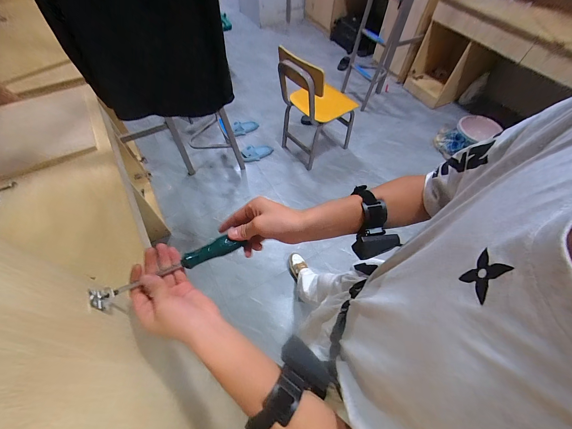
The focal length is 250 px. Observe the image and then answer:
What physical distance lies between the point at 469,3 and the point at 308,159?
1.45 m

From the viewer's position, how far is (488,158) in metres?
0.28

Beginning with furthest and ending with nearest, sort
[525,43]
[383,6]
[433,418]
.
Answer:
[383,6], [525,43], [433,418]

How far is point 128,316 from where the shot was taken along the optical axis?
36.3 centimetres

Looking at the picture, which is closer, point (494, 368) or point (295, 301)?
point (494, 368)

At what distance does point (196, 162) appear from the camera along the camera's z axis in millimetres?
1857

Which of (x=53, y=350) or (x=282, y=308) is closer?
(x=53, y=350)

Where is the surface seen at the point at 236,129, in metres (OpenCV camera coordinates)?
(-0.384, -0.659, 1.925)

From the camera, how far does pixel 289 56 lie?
132.6 centimetres

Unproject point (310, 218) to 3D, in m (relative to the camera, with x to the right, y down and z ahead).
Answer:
(0.036, 0.007, 0.361)

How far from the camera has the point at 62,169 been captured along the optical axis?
840mm

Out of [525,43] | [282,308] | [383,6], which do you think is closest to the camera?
[282,308]

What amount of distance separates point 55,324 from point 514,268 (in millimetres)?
381

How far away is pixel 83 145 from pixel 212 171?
0.91 meters

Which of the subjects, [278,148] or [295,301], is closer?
[295,301]

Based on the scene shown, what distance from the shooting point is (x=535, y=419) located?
12.7cm

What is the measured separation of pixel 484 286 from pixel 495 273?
0.040 ft

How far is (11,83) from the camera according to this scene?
1182 millimetres

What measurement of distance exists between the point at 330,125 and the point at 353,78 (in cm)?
66.3

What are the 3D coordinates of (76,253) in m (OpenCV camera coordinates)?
(-0.566, 0.106, 0.668)

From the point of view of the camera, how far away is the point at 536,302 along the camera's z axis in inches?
5.75

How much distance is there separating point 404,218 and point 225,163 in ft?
5.19

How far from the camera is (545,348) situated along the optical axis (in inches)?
5.25
